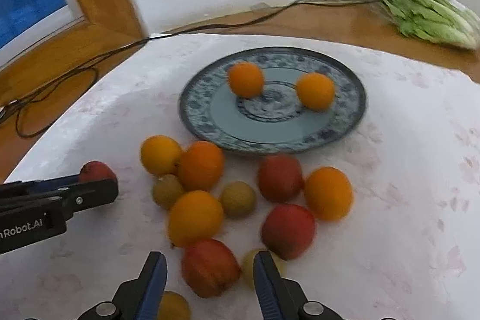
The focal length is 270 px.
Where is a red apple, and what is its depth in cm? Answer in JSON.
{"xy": [209, 267], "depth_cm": 13.5}
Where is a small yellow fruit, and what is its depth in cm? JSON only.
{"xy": [173, 313], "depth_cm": 13.1}
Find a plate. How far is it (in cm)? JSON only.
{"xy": [349, 115], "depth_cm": 19.7}
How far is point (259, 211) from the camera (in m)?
0.178
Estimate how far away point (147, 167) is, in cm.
20.1
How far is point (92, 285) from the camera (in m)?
0.171
